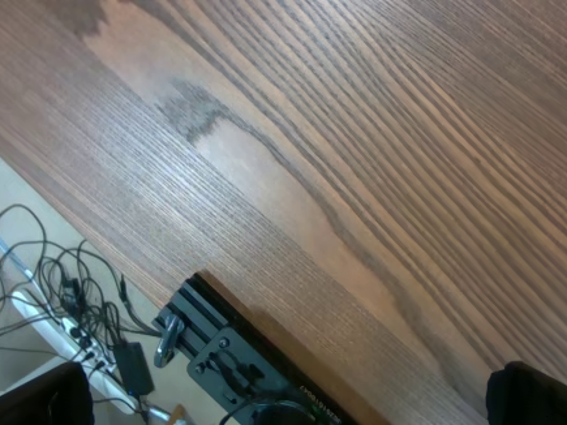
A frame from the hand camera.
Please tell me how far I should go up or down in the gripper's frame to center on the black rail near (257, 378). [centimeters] down by 18.7 cm
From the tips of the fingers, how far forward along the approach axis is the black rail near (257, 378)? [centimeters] 19.0 cm
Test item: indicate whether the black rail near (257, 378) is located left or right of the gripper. left
